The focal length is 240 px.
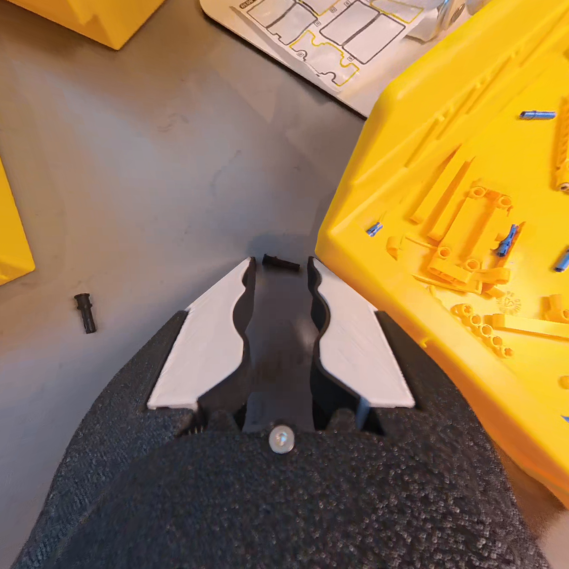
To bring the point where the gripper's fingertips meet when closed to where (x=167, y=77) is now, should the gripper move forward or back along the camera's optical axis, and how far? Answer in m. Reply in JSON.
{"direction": "forward", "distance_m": 0.036}

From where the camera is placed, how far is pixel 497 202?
0.490ft

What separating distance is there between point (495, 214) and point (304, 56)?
18.0 cm

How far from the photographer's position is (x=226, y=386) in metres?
0.067

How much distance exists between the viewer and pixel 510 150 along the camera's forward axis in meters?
0.171

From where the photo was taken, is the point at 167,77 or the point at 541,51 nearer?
the point at 541,51

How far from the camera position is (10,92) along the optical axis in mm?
182

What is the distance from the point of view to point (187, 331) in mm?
84

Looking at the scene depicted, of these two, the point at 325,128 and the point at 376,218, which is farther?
the point at 325,128

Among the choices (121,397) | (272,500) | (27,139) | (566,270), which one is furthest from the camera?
(27,139)

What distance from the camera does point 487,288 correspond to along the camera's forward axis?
146 millimetres

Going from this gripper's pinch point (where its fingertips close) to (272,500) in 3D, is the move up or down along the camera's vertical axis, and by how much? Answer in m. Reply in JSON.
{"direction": "down", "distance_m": 0.053}

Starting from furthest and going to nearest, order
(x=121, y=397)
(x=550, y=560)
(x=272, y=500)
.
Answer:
1. (x=550, y=560)
2. (x=121, y=397)
3. (x=272, y=500)

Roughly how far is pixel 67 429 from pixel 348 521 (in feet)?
0.541

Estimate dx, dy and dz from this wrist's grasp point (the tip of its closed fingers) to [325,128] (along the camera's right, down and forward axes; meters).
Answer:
(0.031, -0.103, 0.028)

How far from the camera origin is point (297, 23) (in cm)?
19.1

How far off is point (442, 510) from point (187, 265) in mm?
154

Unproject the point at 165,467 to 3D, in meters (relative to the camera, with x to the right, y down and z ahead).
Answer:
(-0.023, 0.036, 0.047)

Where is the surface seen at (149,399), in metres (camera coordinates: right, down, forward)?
(-0.035, 0.030, 0.063)

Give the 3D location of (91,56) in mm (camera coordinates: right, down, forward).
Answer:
(-155, -183, 191)

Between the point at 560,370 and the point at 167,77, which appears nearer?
the point at 560,370

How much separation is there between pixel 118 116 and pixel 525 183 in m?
0.297

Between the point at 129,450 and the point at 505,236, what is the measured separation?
0.688ft

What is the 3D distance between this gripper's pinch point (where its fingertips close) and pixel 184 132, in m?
0.126

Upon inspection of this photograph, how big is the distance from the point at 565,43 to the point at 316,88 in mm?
175

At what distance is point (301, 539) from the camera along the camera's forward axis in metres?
0.039

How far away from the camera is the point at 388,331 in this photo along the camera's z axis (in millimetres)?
84
